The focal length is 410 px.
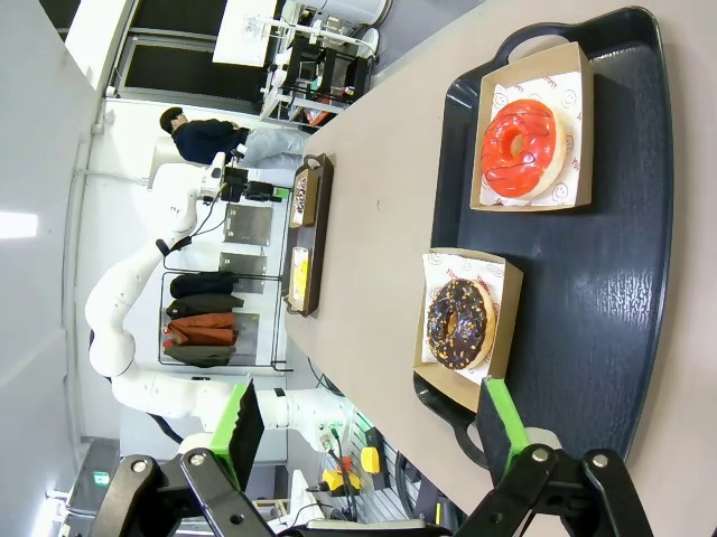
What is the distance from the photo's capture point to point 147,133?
3863 mm

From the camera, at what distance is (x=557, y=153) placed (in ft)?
0.969

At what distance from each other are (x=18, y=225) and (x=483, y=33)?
3232 millimetres

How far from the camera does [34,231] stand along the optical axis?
2.533 m

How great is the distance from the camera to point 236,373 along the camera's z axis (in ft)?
14.268

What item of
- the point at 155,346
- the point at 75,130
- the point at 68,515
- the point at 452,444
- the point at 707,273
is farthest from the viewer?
the point at 155,346

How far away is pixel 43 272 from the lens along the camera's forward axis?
9.113 feet

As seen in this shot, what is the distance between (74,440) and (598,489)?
4.856m

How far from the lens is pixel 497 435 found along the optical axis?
0.103 metres

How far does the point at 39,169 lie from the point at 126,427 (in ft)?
9.857

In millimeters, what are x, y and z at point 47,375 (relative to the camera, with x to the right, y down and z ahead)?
(-2834, 889, 2849)

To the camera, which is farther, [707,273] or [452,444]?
[452,444]

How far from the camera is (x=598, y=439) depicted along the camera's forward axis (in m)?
0.263

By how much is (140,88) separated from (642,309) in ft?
16.585

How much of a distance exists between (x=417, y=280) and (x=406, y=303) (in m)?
0.041

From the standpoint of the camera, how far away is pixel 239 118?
425.2cm

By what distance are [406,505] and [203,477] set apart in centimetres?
81.4

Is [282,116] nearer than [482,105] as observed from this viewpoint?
No

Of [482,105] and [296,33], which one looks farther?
[296,33]

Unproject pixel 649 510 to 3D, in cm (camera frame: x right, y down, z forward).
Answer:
(21.3, 17.1, 20.7)

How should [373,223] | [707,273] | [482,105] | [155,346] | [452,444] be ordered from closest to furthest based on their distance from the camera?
[707,273] → [482,105] → [452,444] → [373,223] → [155,346]

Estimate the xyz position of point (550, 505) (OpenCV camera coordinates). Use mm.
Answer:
(49, 59, 85)

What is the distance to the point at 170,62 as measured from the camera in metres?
3.994
